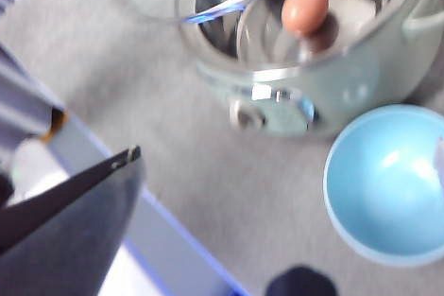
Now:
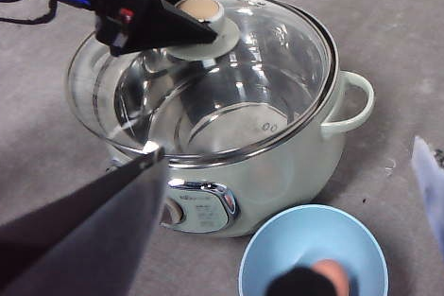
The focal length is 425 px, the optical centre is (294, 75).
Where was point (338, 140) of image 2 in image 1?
[428, 39]
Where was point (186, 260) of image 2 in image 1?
[280, 154]
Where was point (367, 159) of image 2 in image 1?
out of view
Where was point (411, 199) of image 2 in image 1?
out of view
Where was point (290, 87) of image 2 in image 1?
out of view
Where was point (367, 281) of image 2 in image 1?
out of view
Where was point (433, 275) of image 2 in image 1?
out of view
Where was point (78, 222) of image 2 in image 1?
on the gripper
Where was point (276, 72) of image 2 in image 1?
out of view
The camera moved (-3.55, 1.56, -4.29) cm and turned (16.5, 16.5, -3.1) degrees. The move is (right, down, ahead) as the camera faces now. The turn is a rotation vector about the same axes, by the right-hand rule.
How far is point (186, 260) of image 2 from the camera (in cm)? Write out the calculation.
Match in image 1: (280, 154)
Lens distortion: small
With the camera's turn undone = (280, 154) rotated by (-16.5, -16.5, 3.1) degrees = (134, 297)
Shift in x = 134 - 186 = -52 px
Pixels from centre = 134 - 294 = -160 px
Depth = (focal length × move right - pixels from centre × move ahead) / shift = (425 × (-3.55) - (-160) × (-4.29)) / (-52) = (-1508.75 - 686.4) / (-52) = -2195.15 / (-52) = 42.2 cm
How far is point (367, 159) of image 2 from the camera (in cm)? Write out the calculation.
Match in image 1: out of view, so can't triangulate
Estimated depth ≈ 48.2 cm
